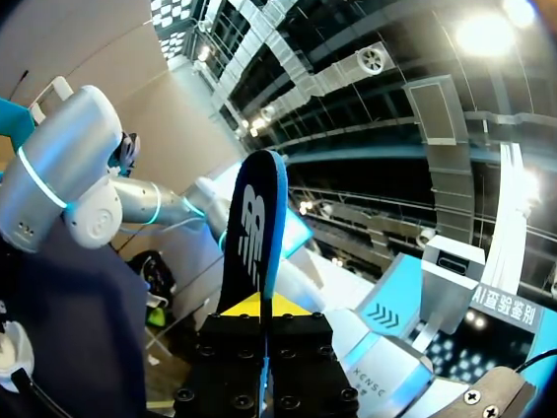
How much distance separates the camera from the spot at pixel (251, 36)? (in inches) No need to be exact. I'd estimate 141 inches.
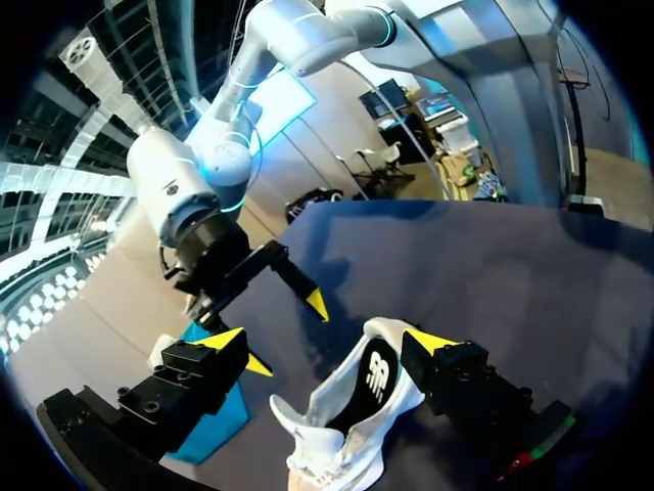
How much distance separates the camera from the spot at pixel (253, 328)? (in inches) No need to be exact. I'd estimate 23 inches.
